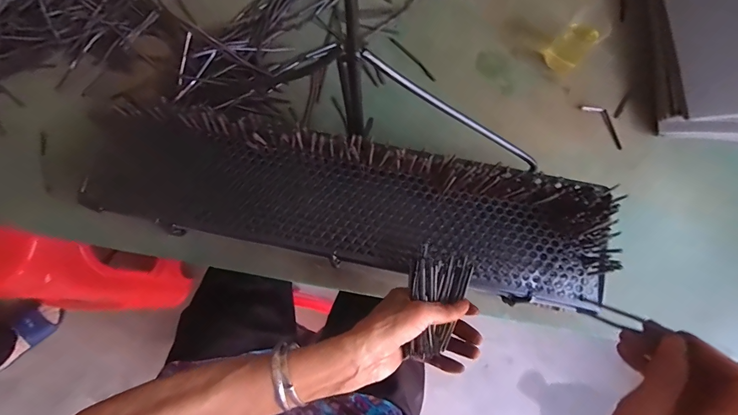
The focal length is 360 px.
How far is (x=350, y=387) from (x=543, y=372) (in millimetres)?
885

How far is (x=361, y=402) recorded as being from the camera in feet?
1.541

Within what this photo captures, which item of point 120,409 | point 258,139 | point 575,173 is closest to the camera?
point 120,409

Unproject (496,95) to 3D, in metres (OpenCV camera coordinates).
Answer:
(0.189, -0.168, 0.534)

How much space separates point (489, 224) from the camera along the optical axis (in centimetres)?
41.3

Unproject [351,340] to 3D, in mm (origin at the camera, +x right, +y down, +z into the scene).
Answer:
(-15, 119, 320)

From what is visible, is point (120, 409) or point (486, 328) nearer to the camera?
point (120, 409)

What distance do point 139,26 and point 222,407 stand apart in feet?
1.796

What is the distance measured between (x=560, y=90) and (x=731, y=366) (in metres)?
0.411

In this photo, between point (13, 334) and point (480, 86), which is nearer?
point (480, 86)

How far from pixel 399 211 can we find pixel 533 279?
0.165 meters

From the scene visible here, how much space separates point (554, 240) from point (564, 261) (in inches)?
0.98

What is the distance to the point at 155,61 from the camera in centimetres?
55.1

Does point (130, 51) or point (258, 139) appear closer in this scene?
point (258, 139)

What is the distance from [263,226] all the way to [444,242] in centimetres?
20.8

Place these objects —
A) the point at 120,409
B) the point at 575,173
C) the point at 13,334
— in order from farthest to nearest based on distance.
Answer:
the point at 13,334 > the point at 575,173 > the point at 120,409

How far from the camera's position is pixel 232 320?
0.540 m

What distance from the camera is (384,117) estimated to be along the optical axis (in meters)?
0.558

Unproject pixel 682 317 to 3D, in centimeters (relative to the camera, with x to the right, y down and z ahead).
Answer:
(44.5, 15.6, 50.9)

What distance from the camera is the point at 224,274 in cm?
54.5

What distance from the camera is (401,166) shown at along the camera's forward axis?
0.429 metres

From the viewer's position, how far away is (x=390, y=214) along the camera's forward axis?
41.3 cm

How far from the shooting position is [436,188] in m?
0.425
